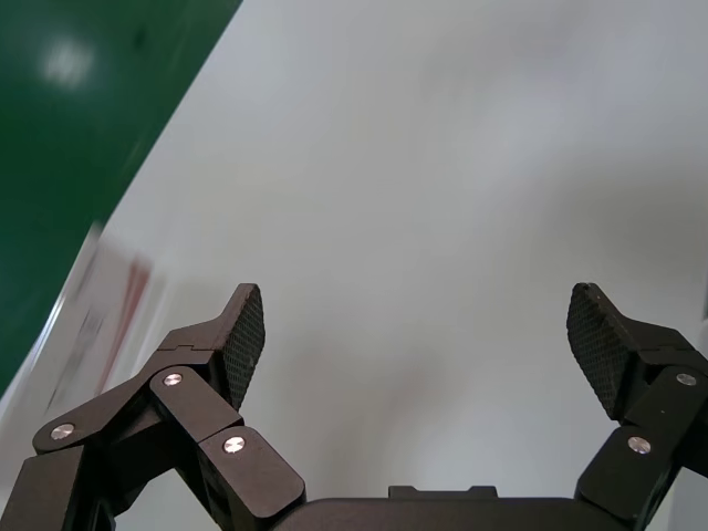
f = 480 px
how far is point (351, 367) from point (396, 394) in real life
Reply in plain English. The segment joining point (396, 394) and point (351, 367) has a length of 4.5 cm.
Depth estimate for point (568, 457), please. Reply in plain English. Point (568, 457) has a depth from the camera of 39.4 cm.
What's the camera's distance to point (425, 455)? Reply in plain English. Point (425, 455) has a depth from the camera of 39.2 cm.
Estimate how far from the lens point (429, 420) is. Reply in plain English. The camera is separated from point (429, 420) by 40.0 cm.
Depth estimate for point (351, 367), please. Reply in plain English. The distance between the lens and point (351, 367) is 41.3 cm.
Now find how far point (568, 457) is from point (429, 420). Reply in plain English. Measured in 3D, the distance from point (429, 420) to point (568, 457) is 12.1 cm.
